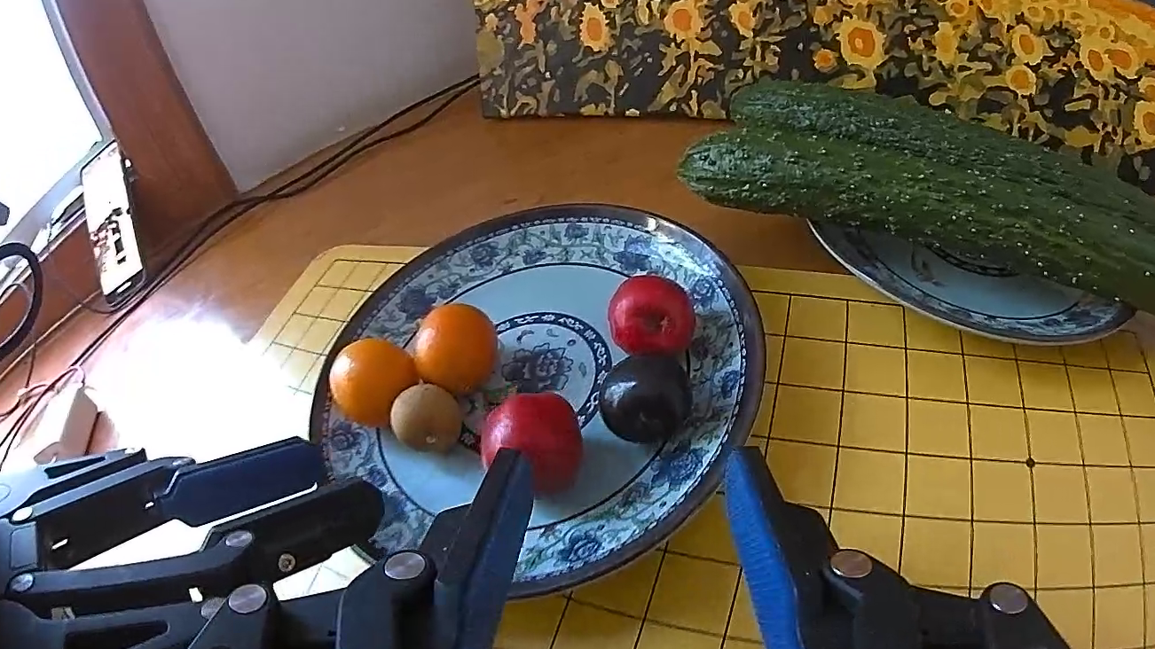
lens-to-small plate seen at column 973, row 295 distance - 186 millimeters
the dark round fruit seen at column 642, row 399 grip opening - 28 millimeters
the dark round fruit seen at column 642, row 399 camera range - 159 millimeters
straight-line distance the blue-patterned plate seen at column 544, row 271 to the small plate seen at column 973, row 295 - 182 millimeters
